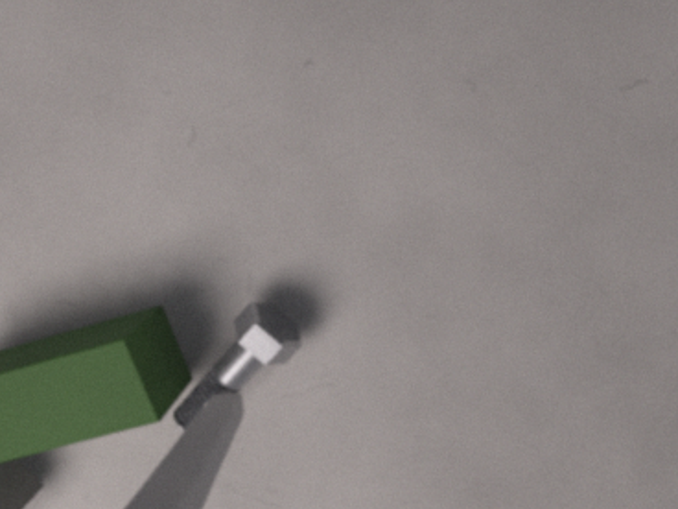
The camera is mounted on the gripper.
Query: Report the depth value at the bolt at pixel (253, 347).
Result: Maybe 24 centimetres.
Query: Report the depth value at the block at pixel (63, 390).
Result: Maybe 24 centimetres.
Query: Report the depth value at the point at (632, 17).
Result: Maybe 22 centimetres.
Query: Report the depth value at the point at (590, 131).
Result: Maybe 23 centimetres.
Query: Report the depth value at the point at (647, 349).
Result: Maybe 24 centimetres.
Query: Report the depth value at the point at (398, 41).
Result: Maybe 23 centimetres.
